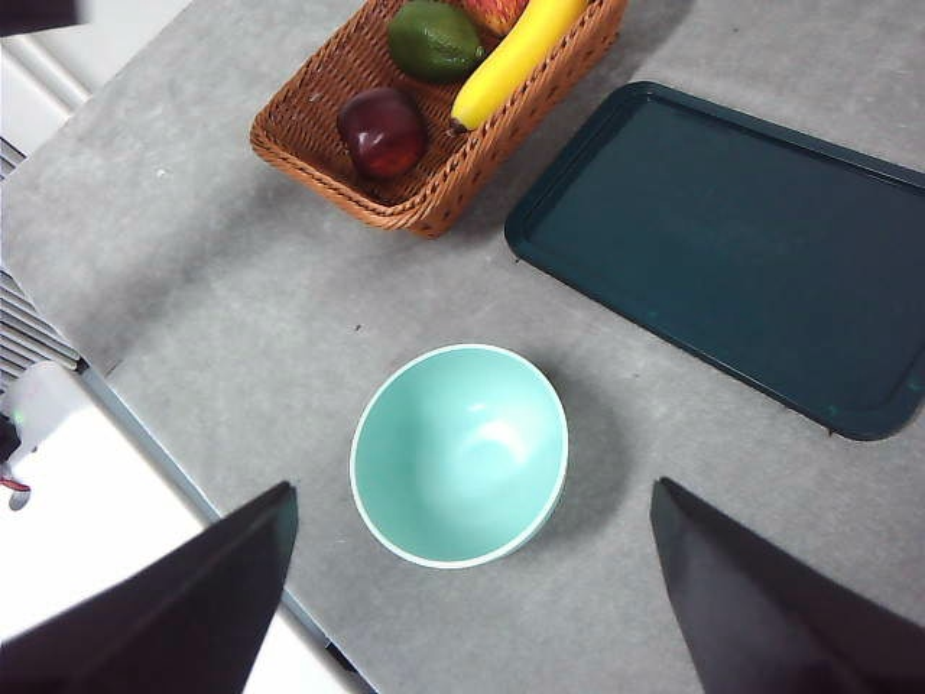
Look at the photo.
Query: side-to-side offset of the teal bowl located at (458, 454) from fingertips
In cm, please.
Result: left: 0.9
Query: depth of the teal bowl located at (458, 454)
In cm, please. Just the number.
Result: 38.8
